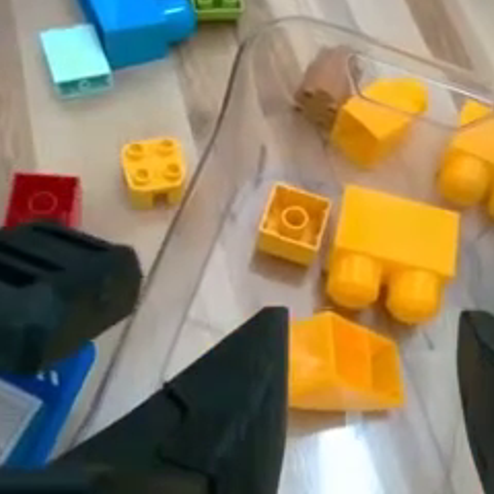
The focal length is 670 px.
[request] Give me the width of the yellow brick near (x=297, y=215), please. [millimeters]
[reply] about 33 millimetres
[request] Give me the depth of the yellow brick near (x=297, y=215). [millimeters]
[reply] about 352 millimetres
